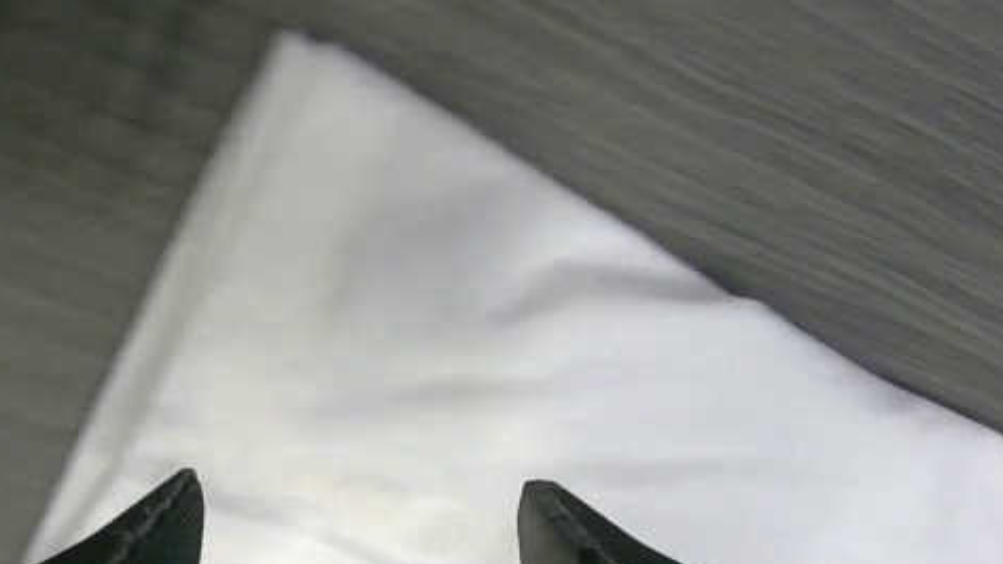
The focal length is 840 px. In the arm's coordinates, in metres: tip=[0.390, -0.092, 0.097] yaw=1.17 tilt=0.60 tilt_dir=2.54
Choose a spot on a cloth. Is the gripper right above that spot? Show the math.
Cloth: pixel (391, 327)
Spot straight below the gripper: (328, 376)
Error right in the image: about 0.017 m
Error up in the image: about 0.013 m
Image right, in the arm's axes = (cos(yaw), sin(yaw)) = (cos(1.17), sin(1.17)) = (0.390, 0.921)
Image up, in the arm's axes = (-sin(yaw), cos(yaw)) = (-0.921, 0.390)
Move = error right * image right + error up * image up = 0.017 * (0.390, 0.921) + 0.013 * (-0.921, 0.390) = (-0.005, 0.021) m
Target = tip + move = (0.390, -0.092) + (-0.005, 0.021) = (0.385, -0.071) m
Distance to move = sqrt((-0.005)^2 + 0.021^2) = 0.022 m
Lined up (within 0.02 m)? 0.022 >= 0.02, so no
